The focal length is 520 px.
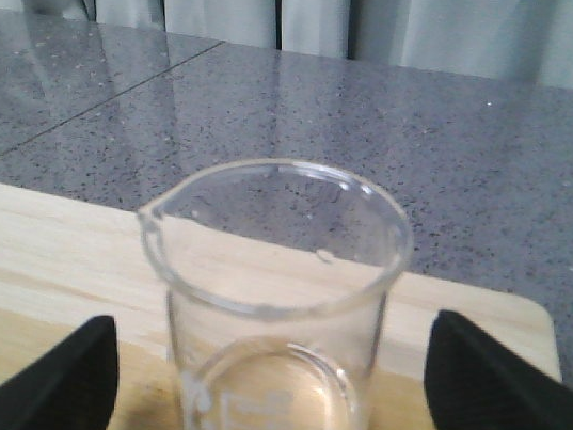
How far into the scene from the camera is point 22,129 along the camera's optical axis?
31.4cm

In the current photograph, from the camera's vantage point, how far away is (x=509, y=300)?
0.170 metres

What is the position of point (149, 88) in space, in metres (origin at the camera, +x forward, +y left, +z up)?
(0.386, 0.101, 0.094)

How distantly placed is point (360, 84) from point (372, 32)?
8.7 centimetres

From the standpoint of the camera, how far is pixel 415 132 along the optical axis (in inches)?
13.08

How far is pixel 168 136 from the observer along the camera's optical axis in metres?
0.315

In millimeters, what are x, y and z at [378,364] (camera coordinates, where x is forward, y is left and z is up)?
(146, -25, -41)

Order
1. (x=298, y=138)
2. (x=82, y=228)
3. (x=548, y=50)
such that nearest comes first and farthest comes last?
(x=82, y=228) < (x=298, y=138) < (x=548, y=50)

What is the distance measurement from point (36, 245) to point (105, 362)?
9.8cm

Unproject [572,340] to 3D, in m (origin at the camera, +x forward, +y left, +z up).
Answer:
(0.182, -0.098, -0.043)

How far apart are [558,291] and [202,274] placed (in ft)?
0.446

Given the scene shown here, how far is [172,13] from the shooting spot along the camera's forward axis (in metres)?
0.511

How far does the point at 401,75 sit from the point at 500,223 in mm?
220

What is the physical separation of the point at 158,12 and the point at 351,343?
1.526 feet

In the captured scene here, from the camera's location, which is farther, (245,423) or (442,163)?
(442,163)

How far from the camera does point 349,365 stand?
0.463 feet

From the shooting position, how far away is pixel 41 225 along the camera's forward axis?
197mm

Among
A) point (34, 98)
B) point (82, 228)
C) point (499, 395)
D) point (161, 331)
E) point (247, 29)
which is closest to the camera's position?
point (499, 395)

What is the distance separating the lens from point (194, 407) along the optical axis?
0.421 feet

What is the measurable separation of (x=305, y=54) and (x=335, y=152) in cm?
20.0

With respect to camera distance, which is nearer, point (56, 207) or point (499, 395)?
point (499, 395)

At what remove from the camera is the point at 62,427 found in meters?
0.087

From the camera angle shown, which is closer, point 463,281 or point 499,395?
point 499,395
